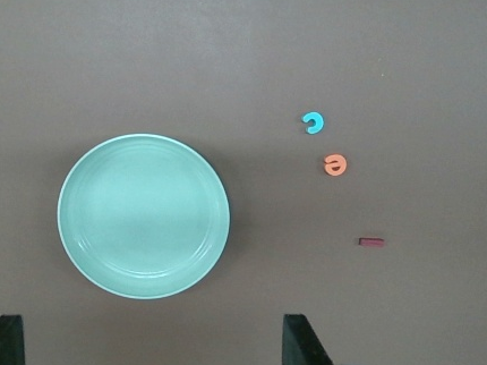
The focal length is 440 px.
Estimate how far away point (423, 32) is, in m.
0.489
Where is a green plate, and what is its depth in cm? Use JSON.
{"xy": [142, 201], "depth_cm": 52.2}
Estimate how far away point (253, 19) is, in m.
0.489
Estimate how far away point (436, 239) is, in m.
0.532
